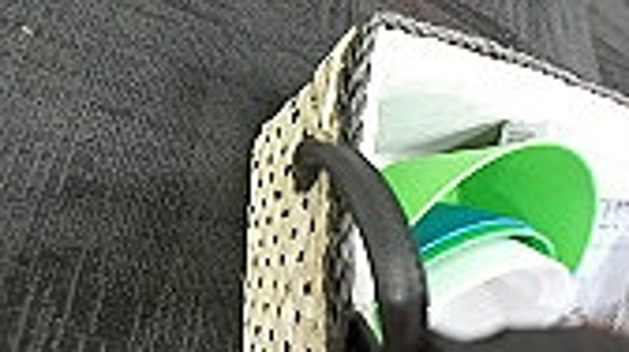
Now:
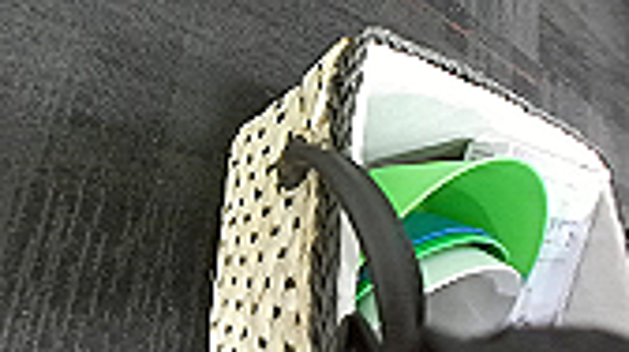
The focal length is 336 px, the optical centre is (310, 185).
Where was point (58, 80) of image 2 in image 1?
[51, 140]
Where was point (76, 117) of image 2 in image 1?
[73, 186]
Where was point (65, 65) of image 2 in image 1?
[62, 122]
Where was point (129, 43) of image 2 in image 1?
[141, 90]
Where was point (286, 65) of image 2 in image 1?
hidden
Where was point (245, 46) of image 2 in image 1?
[279, 87]
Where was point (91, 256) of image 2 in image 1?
out of view
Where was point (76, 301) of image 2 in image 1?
out of view
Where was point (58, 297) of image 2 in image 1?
out of view
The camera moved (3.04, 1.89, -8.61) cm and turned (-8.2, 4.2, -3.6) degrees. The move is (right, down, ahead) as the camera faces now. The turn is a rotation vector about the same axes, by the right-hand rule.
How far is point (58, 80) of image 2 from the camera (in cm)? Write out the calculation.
In image 1: (51, 140)
Lens distortion: small
With the camera's turn undone = (51, 140) rotated by (8.2, -4.2, 3.6) degrees = (4, 66)
Shift in x = 4 - 58 = -54 px
Pixels from centre = 4 - 310 = -306 px
Depth = (focal length × move right - pixels from centre × move ahead) / shift = (336 × 3.04 - (-306) × (-8.61)) / (-54) = (1021.44 - 2634.66) / (-54) = -1613.22 / (-54) = 29.9 cm
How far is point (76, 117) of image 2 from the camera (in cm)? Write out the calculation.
In image 1: (73, 186)
Lens distortion: small
With the camera's turn undone = (73, 186) rotated by (8.2, -4.2, 3.6) degrees = (32, 119)
Shift in x = 32 - 76 = -44 px
Pixels from centre = 32 - 310 = -278 px
Depth = (focal length × move right - pixels from centre × move ahead) / shift = (336 × 3.04 - (-278) × (-8.61)) / (-44) = (1021.44 - 2393.58) / (-44) = -1372.14 / (-44) = 31.2 cm
